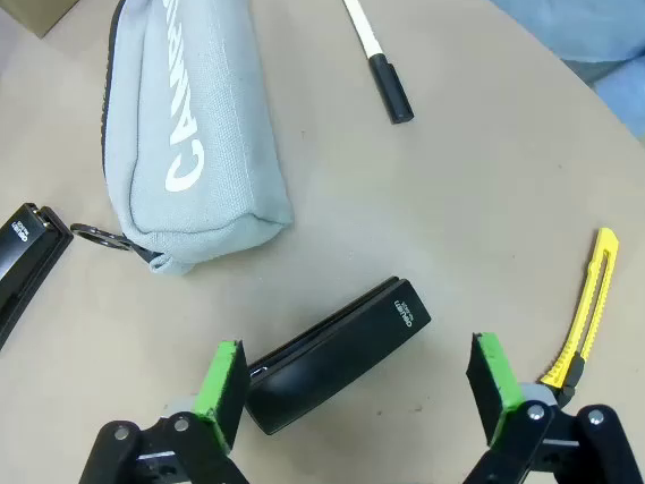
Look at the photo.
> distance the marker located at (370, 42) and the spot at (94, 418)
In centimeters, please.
I'd say 32.3 cm.
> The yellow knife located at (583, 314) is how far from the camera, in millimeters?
258 mm or so.
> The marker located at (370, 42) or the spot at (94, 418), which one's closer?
Going with the spot at (94, 418).
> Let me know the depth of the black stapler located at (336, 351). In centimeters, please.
20.6 cm.
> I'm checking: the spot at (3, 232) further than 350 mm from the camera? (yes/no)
No
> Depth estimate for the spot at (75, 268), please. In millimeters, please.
Maybe 238 mm.
